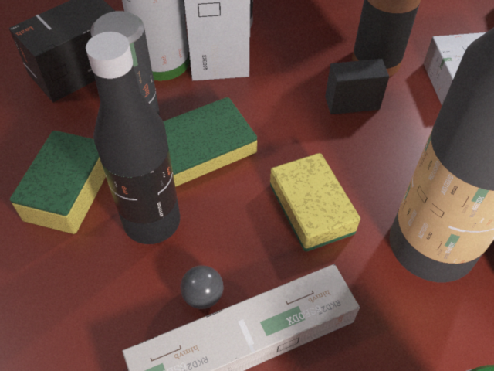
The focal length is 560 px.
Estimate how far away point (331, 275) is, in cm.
50.5
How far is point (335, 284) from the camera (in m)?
0.500
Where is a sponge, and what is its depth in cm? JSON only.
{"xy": [60, 183], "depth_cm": 55.7}
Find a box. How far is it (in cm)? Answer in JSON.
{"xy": [59, 45], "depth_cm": 62.9}
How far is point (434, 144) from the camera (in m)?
0.436
